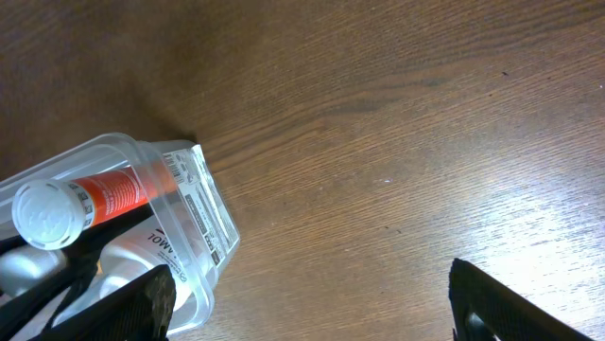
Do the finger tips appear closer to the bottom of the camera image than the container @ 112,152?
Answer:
Yes.
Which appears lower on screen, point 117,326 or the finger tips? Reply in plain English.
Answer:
Point 117,326 is lower in the photo.
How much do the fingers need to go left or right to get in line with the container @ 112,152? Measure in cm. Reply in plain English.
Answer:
The left/right displacement of the container @ 112,152 relative to the tool tip is 11.1cm to the left.
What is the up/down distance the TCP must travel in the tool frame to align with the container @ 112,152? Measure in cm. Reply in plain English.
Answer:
In the gripper's frame, the container @ 112,152 sits relative to its pointing line, up or down, at 0.6cm up.
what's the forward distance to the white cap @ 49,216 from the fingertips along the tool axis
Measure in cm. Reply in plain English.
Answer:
Along where the gripper points, the separation between its tips and the white cap @ 49,216 is 4.8cm.
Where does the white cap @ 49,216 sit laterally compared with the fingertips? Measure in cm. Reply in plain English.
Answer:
Taken left-right from the claw, the white cap @ 49,216 is located 11.8cm to the left.
